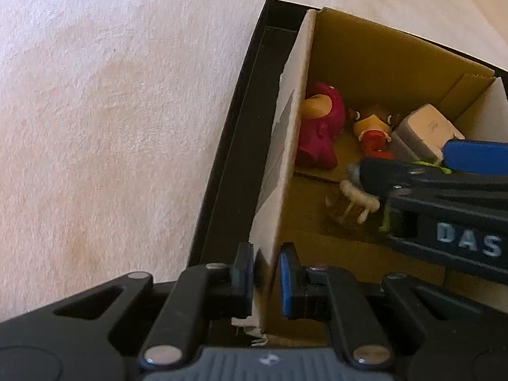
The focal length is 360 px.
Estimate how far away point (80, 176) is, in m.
0.240
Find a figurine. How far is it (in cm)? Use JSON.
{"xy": [324, 114], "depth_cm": 24.6}
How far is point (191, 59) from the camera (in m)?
0.305
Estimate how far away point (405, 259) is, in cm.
23.6
